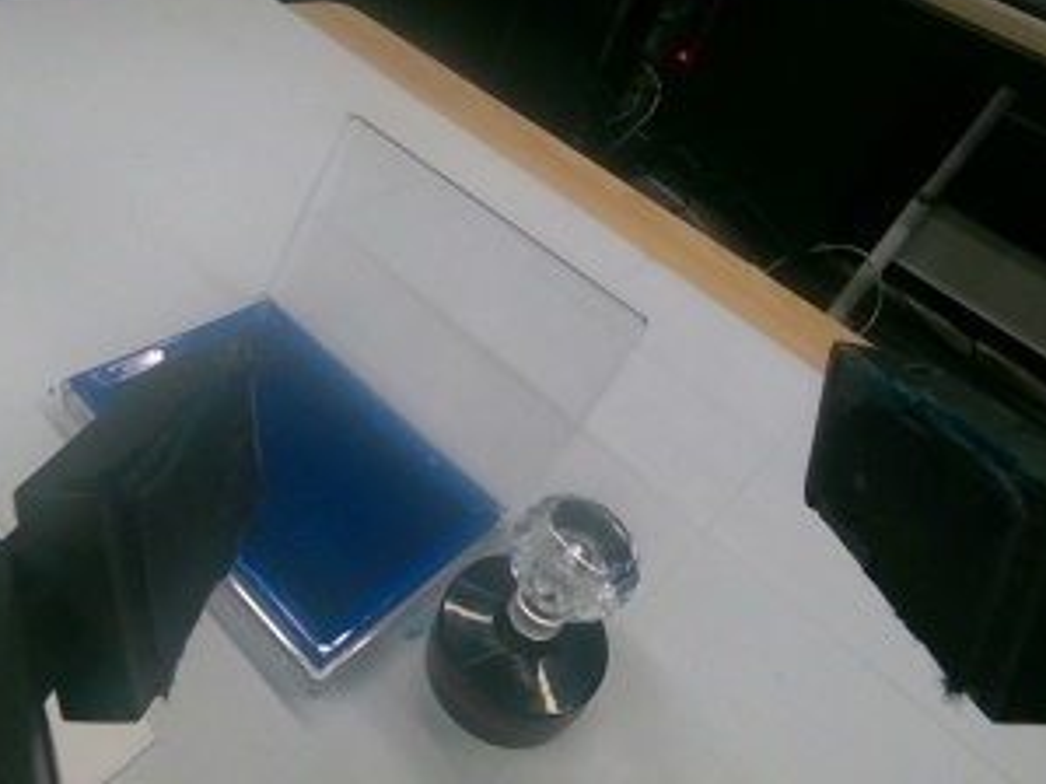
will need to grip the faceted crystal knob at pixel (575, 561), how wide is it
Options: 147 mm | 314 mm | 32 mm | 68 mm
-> 32 mm
